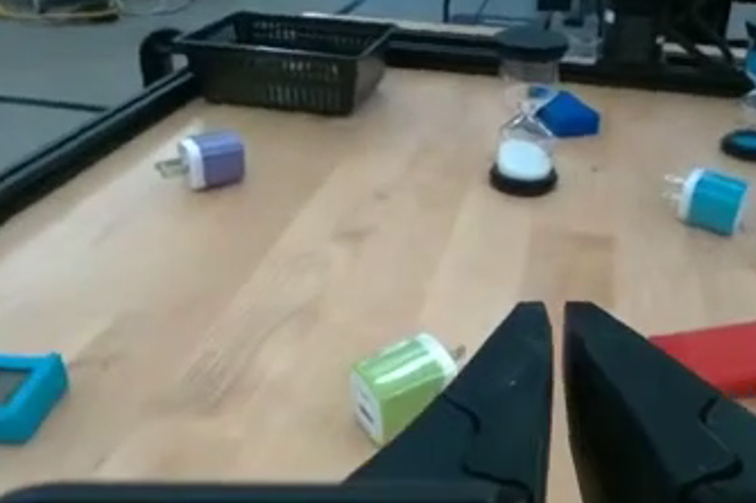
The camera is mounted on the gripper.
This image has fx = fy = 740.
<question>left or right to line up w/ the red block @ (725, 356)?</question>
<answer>right</answer>
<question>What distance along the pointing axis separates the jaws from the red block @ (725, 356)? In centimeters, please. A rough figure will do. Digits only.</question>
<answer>18</answer>
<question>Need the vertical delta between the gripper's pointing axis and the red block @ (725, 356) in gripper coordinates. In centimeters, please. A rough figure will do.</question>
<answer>down: 12</answer>
